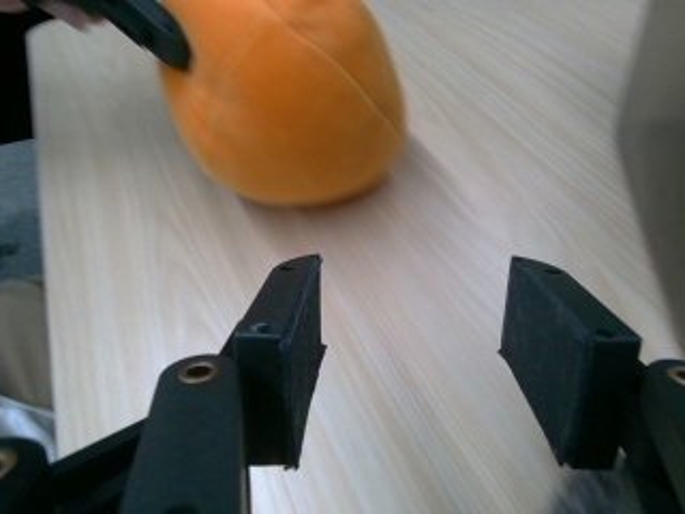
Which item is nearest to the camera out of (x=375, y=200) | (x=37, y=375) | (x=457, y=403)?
(x=457, y=403)

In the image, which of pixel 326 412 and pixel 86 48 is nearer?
pixel 326 412

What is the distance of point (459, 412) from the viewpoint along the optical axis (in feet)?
0.625

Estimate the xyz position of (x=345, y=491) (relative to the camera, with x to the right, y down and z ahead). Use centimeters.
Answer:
(0.1, 9.0, 17.8)

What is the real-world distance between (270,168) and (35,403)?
25.2 centimetres

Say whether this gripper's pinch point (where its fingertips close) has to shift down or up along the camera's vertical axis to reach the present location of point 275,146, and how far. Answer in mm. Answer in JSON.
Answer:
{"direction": "up", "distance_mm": 58}

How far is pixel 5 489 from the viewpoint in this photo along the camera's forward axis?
0.052m

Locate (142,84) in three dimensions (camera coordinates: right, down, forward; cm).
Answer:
(-16.7, -14.4, 39.7)

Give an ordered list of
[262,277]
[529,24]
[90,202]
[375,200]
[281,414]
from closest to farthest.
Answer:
[281,414] → [262,277] → [375,200] → [90,202] → [529,24]

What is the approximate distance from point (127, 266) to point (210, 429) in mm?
236

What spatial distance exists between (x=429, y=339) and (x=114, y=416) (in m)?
0.146

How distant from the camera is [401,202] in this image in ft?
0.888

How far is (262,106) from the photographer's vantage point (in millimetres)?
197

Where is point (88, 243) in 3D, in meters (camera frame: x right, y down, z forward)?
(-0.151, -0.008, 0.284)

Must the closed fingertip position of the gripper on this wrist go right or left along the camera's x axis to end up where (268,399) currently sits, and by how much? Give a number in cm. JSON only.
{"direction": "left", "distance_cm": 2.6}

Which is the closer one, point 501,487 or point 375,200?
point 501,487

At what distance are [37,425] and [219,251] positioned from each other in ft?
0.567

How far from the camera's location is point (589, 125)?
11.47 inches

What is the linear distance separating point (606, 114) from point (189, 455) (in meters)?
0.330

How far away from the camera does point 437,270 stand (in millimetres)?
237

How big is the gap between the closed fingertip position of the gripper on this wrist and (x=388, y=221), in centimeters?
15.4

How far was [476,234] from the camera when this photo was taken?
0.813 ft

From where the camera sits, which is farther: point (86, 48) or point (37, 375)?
point (86, 48)

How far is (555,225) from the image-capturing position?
24.4cm

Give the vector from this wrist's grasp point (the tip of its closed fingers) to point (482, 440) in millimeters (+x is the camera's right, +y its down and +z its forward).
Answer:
(41, 65, 71)

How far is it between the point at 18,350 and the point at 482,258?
1.074 feet

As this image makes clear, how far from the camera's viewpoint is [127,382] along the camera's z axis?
0.221m
